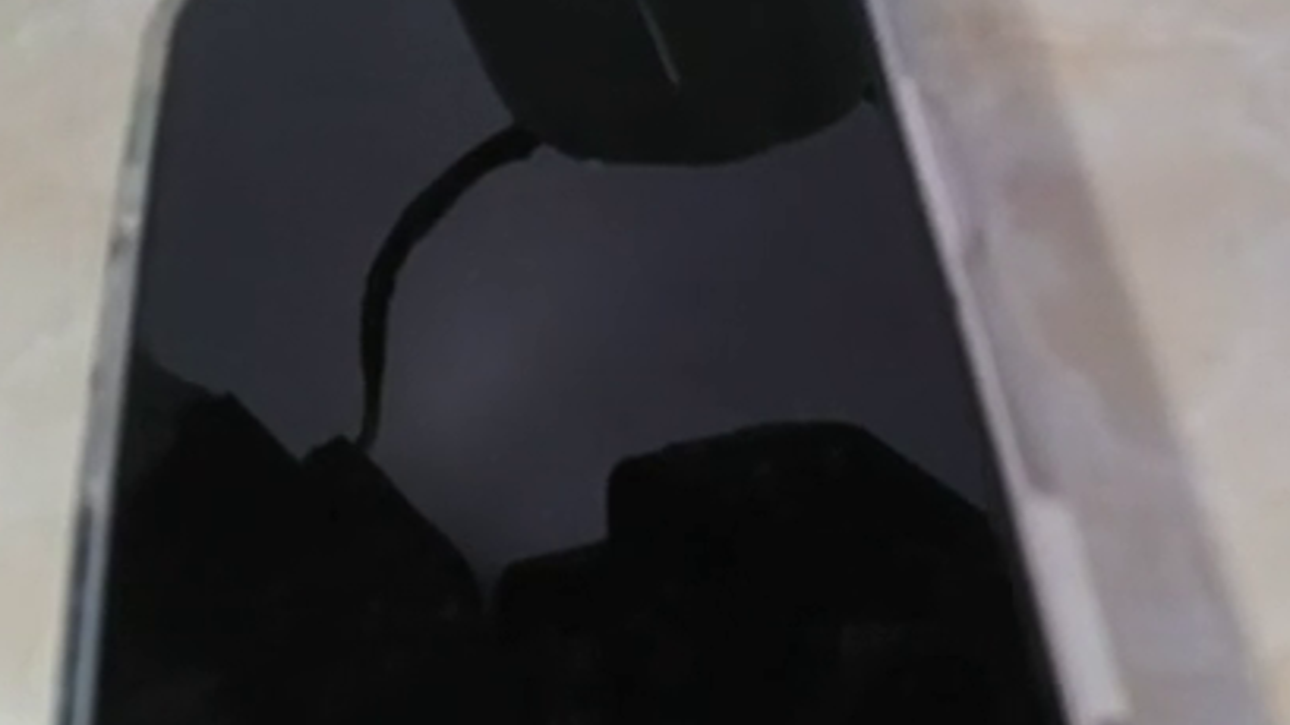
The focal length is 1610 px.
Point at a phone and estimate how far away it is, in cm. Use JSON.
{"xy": [559, 666], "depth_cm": 11.4}
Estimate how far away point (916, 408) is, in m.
0.122
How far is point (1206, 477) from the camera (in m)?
0.130
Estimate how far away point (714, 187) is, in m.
0.135
